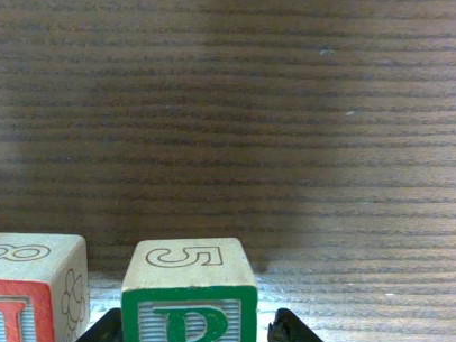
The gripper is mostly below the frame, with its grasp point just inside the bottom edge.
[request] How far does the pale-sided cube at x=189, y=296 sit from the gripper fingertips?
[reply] 19 millimeters
